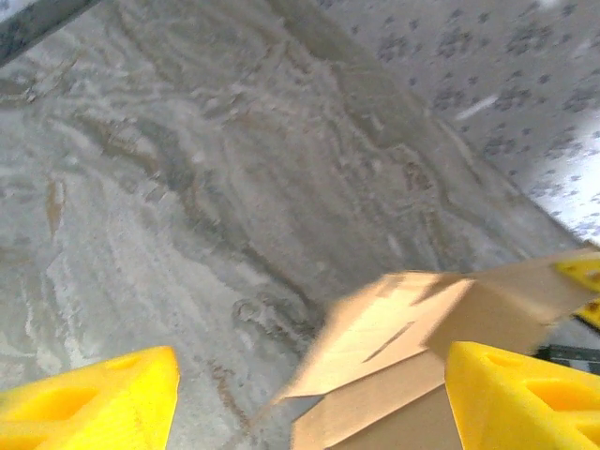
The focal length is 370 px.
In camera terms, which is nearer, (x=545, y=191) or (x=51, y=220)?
(x=51, y=220)

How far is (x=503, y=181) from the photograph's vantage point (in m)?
0.620

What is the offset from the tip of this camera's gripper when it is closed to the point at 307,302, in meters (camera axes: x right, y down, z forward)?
(0.001, 0.048, 0.304)

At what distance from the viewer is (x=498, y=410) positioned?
68 mm

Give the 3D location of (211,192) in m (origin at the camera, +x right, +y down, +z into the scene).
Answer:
(-0.097, -0.034, 0.384)

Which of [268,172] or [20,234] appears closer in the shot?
[20,234]

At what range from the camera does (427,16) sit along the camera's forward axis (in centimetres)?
48.1

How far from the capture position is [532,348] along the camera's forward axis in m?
0.183

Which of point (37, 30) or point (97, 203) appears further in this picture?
point (37, 30)

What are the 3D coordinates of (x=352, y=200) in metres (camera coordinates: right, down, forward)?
(0.060, -0.032, 0.464)

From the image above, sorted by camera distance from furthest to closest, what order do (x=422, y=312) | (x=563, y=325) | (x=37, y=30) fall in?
(x=563, y=325) > (x=37, y=30) > (x=422, y=312)

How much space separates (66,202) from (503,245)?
0.582 metres

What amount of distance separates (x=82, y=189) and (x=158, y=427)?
0.309 meters

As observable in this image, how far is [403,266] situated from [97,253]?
13.56 inches

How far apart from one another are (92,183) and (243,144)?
0.159 meters

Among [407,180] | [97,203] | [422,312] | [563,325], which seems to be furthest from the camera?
[563,325]

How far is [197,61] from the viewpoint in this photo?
0.422m

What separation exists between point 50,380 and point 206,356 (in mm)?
282

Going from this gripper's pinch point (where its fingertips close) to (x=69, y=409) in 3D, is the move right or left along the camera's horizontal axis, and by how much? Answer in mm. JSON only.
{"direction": "left", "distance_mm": 48}

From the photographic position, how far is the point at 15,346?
279mm

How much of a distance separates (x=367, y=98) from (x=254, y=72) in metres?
0.169

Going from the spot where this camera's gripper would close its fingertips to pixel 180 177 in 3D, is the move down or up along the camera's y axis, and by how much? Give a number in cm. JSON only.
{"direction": "up", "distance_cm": 8.4}

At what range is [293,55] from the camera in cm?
49.0

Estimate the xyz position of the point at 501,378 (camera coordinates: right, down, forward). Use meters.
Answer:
(0.037, 0.029, 0.069)

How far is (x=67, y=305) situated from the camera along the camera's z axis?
0.986ft

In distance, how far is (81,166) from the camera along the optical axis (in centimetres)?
33.6

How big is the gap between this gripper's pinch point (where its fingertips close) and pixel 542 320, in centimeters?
15.4
